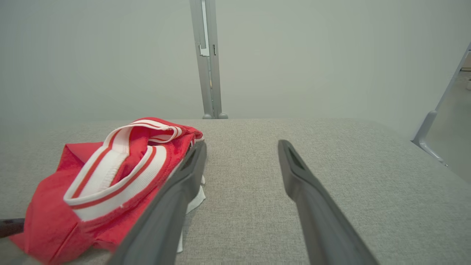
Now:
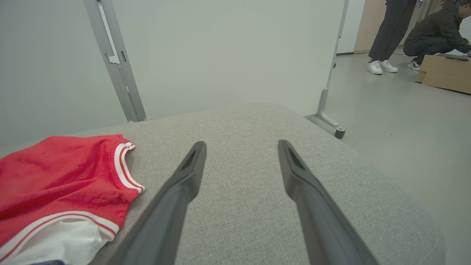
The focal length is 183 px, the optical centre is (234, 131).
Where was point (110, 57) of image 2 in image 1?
[202, 50]
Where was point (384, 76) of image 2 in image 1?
out of view
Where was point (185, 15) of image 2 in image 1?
[284, 11]
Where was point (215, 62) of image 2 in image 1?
[304, 64]
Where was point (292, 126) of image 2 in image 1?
[419, 164]
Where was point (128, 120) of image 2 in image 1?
[205, 113]
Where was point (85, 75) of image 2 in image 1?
[177, 65]
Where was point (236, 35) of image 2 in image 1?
[336, 36]
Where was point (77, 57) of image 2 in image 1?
[174, 48]
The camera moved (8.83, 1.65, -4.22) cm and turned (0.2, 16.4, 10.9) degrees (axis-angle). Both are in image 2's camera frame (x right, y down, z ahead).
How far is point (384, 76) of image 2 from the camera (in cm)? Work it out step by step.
In image 1: out of view, so can't triangulate
Estimated depth ≈ 210.1 cm
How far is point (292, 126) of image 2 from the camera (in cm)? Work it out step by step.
In image 1: (419, 164)
Lens distortion: too large to triangulate
Estimated depth ≈ 40.9 cm
